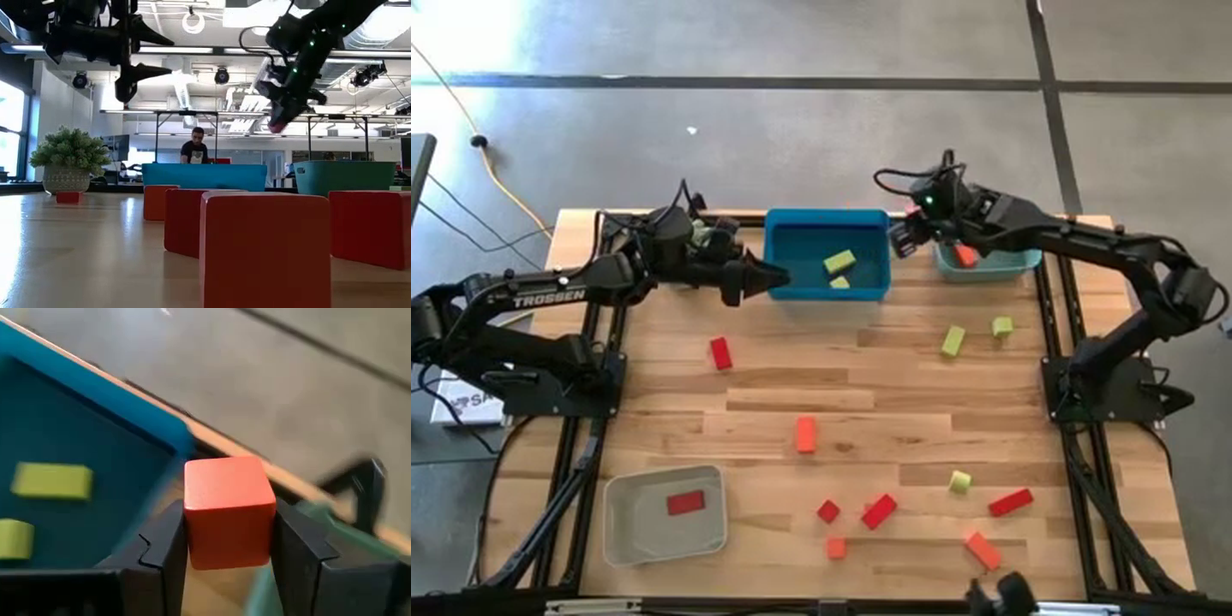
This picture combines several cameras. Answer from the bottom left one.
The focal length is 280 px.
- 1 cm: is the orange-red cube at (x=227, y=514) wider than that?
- yes
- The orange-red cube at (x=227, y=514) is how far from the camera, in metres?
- From where the picture was taken, the orange-red cube at (x=227, y=514) is about 0.087 m away.
